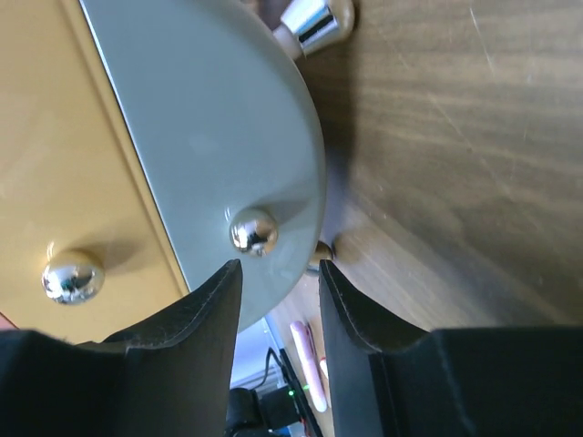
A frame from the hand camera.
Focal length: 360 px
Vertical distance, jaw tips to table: 5.5 centimetres
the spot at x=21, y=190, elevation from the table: 13.6 centimetres
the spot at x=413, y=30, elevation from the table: 0.0 centimetres
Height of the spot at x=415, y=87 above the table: 0.0 centimetres
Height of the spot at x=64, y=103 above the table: 11.0 centimetres
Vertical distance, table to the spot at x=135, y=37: 8.4 centimetres
